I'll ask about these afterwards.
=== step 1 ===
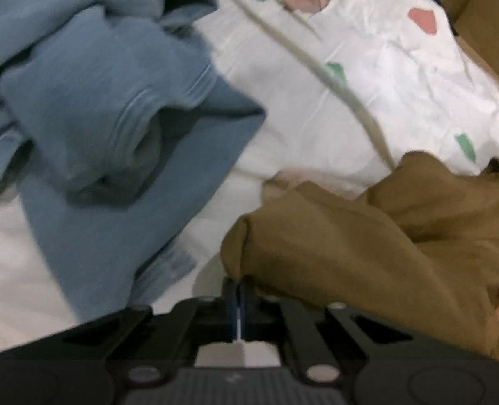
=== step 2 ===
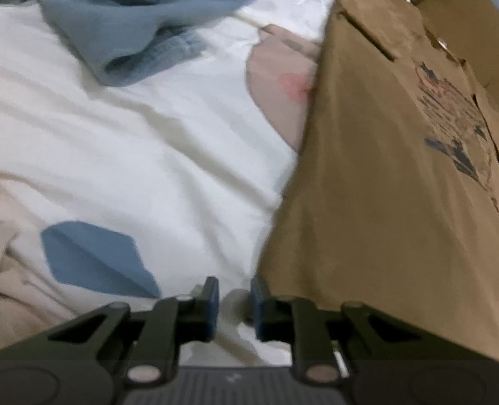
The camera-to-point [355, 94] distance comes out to 28 cm.
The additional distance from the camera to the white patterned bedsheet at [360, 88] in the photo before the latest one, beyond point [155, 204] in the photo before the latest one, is 10 cm.
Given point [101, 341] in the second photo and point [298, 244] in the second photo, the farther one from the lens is point [298, 244] in the second photo.
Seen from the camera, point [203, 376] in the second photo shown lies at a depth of 6 cm.
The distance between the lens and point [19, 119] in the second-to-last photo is 16 cm.
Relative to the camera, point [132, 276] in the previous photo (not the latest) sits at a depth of 19 cm.
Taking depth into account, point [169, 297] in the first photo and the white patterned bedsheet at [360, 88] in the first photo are 31 cm apart.
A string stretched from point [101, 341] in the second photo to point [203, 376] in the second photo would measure 3 cm.
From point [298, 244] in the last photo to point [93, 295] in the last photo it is 12 cm.
